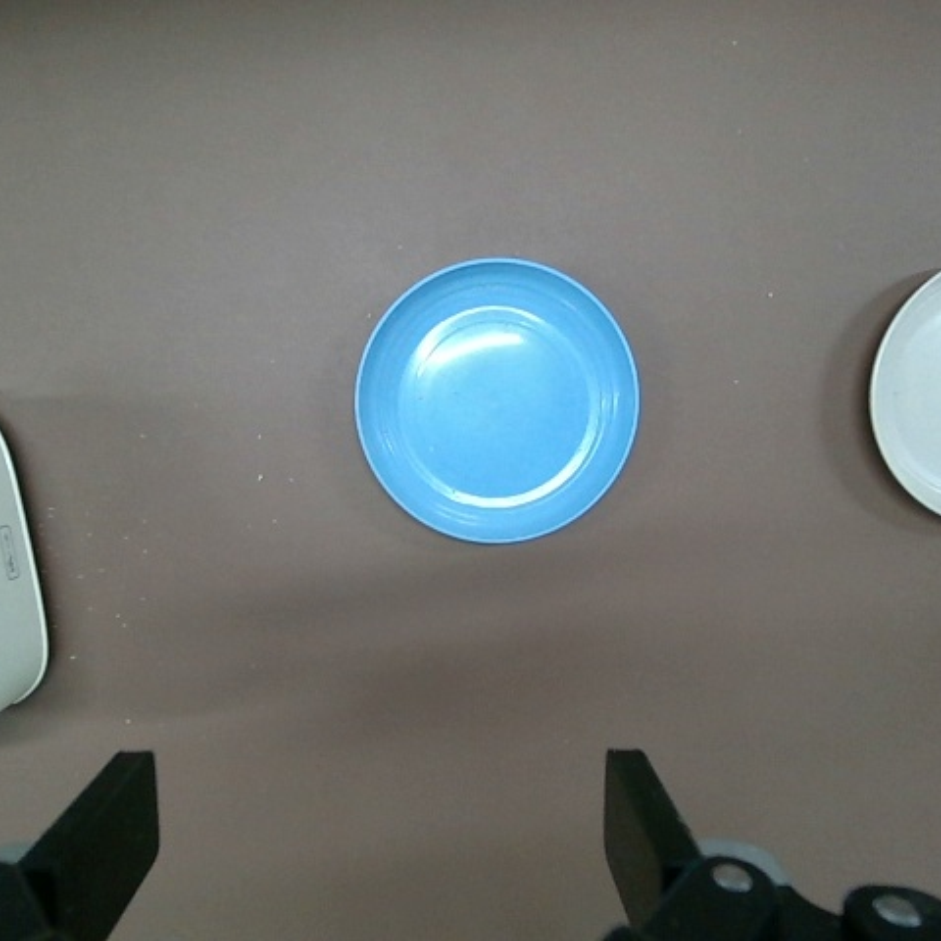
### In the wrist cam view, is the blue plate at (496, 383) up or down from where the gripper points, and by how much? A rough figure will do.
up 97 mm

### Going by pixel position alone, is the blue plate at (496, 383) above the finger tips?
yes

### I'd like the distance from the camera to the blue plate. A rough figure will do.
546 mm

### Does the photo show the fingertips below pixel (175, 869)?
no

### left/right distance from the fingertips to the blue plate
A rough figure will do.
right 56 mm

